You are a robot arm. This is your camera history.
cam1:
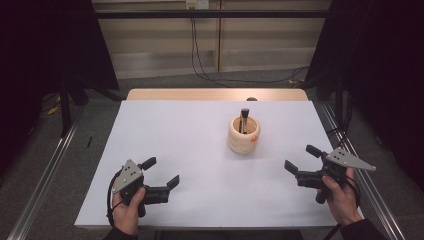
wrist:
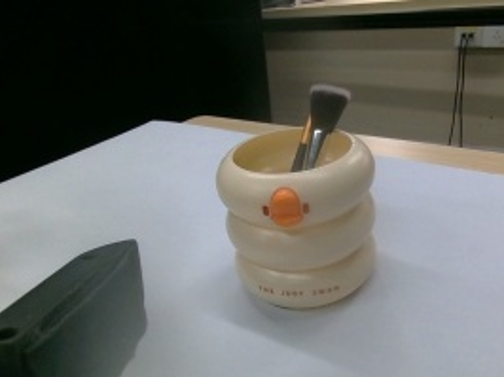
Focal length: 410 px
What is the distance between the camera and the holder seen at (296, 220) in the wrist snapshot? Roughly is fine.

0.23 meters

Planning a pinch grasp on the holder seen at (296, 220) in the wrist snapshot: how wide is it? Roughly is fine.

0.09 meters

